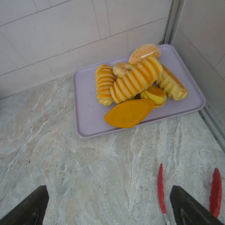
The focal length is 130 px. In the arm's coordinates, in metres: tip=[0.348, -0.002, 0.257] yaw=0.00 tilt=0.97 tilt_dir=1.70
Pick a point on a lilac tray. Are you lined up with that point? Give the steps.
Lilac tray: pixel (88, 109)
Where the gripper would land if lowered straight down: (125, 193)
Gap right in the image ≈ -0.105 m
Gap up in the image ≈ 0.232 m
Image right, in the arm's axes = (cos(yaw), sin(yaw)) = (cos(0.00), sin(0.00)) = (1.000, 0.000)
Image up, in the arm's axes = (-sin(yaw), cos(yaw)) = (0.000, 1.000)
Move = gap right · image right + gap up · image up = -0.105 · (1.000, 0.000) + 0.232 · (0.000, 1.000) = (-0.105, 0.232) m
Goal = tip + move = (0.348, -0.002) + (-0.105, 0.232) = (0.243, 0.230) m
Length of the move = √((-0.105)² + 0.232²) = 0.255 m
Lined up (within 0.02 m)? 0.255 ≥ 0.02, so no
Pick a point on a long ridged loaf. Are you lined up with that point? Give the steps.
Long ridged loaf: pixel (136, 81)
Where the gripper would land if lowered straight down: (125, 193)
Gap right in the image ≈ 0.051 m
Gap up in the image ≈ 0.239 m
Image right, in the arm's axes = (cos(yaw), sin(yaw)) = (cos(0.00), sin(0.00)) = (1.000, 0.000)
Image up, in the arm's axes = (-sin(yaw), cos(yaw)) = (0.000, 1.000)
Move = gap right · image right + gap up · image up = 0.051 · (1.000, 0.000) + 0.239 · (0.000, 1.000) = (0.051, 0.239) m
Goal = tip + move = (0.348, -0.002) + (0.051, 0.239) = (0.399, 0.237) m
Length of the move = √(0.051² + 0.239²) = 0.244 m
Lined up (within 0.02 m)? 0.244 ≥ 0.02, so no
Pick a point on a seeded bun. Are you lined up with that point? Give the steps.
Seeded bun: pixel (145, 52)
Where the gripper would land if lowered straight down: (125, 193)
Gap right in the image ≈ 0.096 m
Gap up in the image ≈ 0.383 m
Image right, in the arm's axes = (cos(yaw), sin(yaw)) = (cos(0.00), sin(0.00)) = (1.000, 0.000)
Image up, in the arm's axes = (-sin(yaw), cos(yaw)) = (0.000, 1.000)
Move = gap right · image right + gap up · image up = 0.096 · (1.000, 0.000) + 0.383 · (0.000, 1.000) = (0.096, 0.383) m
Goal = tip + move = (0.348, -0.002) + (0.096, 0.383) = (0.444, 0.381) m
Length of the move = √(0.096² + 0.383²) = 0.395 m
Lined up (within 0.02 m)? 0.395 ≥ 0.02, so no
